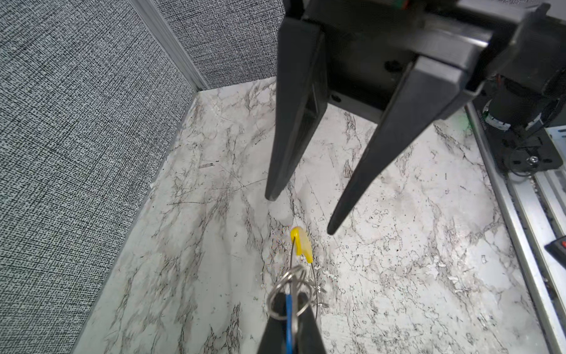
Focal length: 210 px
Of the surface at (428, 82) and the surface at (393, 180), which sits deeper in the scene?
The surface at (393, 180).

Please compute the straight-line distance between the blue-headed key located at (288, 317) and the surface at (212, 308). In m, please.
0.340 metres.

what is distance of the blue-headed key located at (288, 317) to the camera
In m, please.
0.073 metres.

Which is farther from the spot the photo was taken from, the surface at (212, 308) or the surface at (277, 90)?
The surface at (212, 308).

